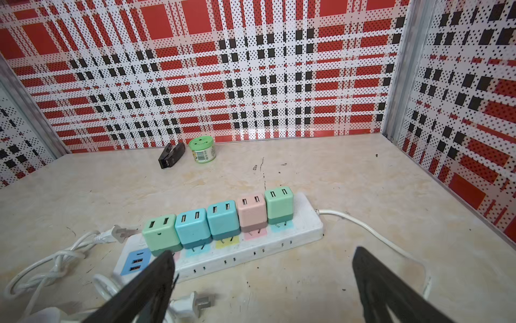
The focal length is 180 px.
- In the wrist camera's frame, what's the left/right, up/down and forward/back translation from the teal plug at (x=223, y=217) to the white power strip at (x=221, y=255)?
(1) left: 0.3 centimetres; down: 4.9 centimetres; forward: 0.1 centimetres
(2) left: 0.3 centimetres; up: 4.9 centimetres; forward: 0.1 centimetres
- (1)
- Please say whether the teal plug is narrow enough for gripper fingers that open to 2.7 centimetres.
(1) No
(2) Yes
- (1)
